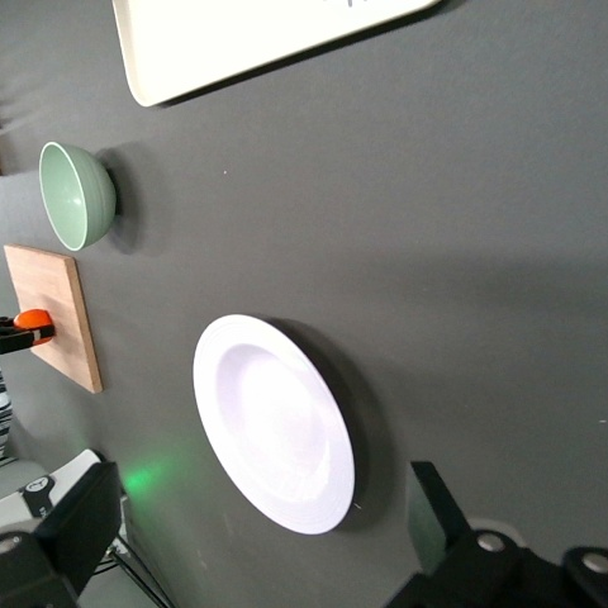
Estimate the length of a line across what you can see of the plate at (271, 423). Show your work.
Actual span ≈ 21.6 cm
Opposite edges: (220, 318), (327, 531)
Apparent span = √((327 - 220)² + (531 - 318)²) = 238 px
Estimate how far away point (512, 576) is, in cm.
9.5
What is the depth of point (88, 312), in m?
0.800
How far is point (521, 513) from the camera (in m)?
0.334
